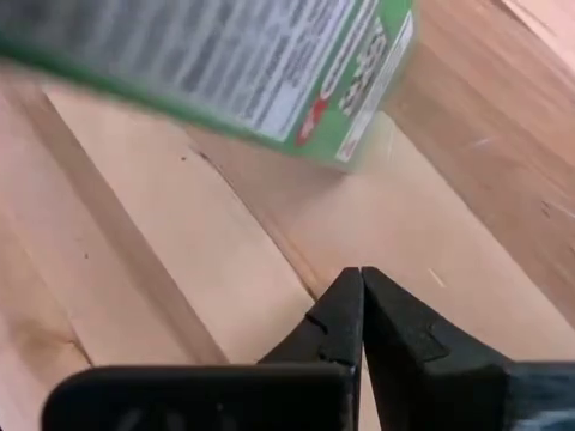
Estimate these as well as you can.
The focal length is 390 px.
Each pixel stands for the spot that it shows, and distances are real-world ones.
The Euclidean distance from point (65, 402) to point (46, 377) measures 141mm.
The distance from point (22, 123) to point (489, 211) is 171mm.
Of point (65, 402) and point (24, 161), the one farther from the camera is point (24, 161).
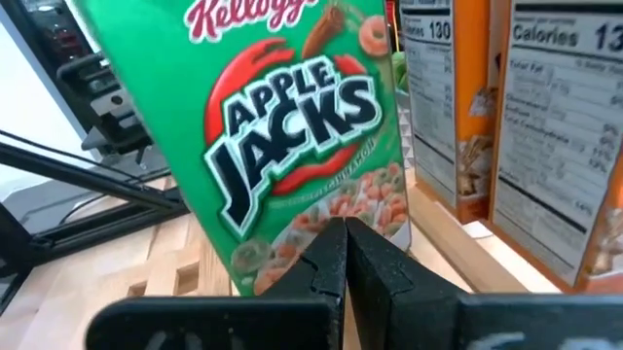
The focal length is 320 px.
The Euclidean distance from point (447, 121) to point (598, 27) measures 53mm.
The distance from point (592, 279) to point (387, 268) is 78mm.
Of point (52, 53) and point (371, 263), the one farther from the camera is point (52, 53).
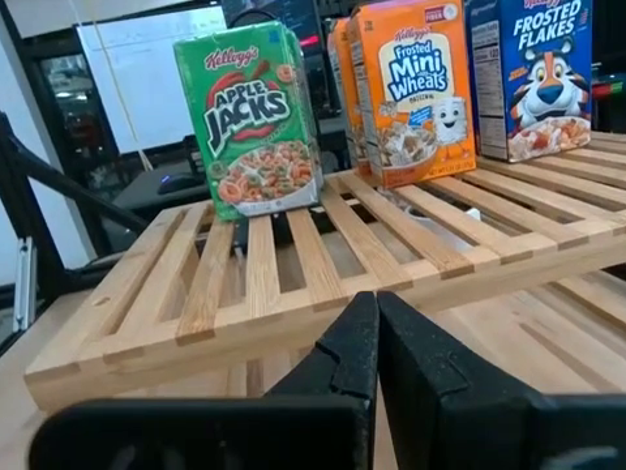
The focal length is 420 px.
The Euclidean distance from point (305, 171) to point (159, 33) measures 2211mm.
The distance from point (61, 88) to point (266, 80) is 2764mm.
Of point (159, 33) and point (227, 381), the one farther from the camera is point (159, 33).
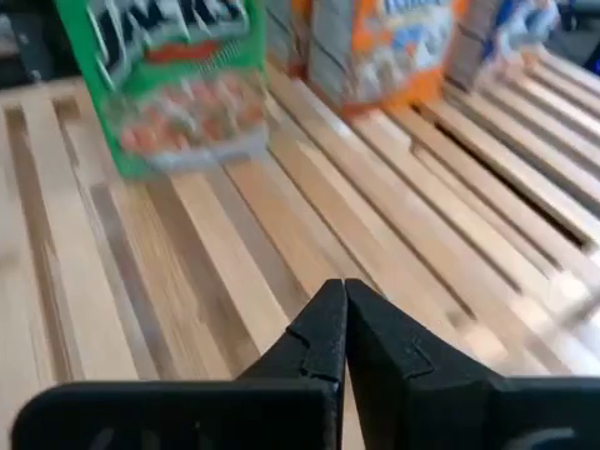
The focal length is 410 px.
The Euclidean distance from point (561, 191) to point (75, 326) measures 238mm.
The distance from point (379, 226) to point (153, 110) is 115mm.
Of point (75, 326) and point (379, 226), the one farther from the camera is point (379, 226).
